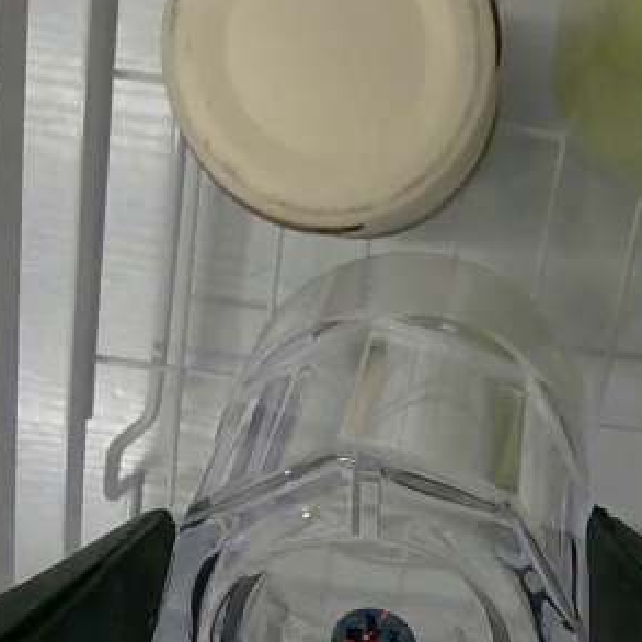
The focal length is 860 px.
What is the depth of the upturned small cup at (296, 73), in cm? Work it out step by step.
Physical size: about 6.4 cm
Endpoints: (163, 73), (498, 73)
Apparent size = 498 - 163 = 335 px
Depth = focal length * physical size / apparent size = 860 * 6.4 / 335 = 16.4 cm
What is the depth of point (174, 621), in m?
0.13
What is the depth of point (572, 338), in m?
0.30
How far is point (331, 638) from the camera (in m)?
0.13
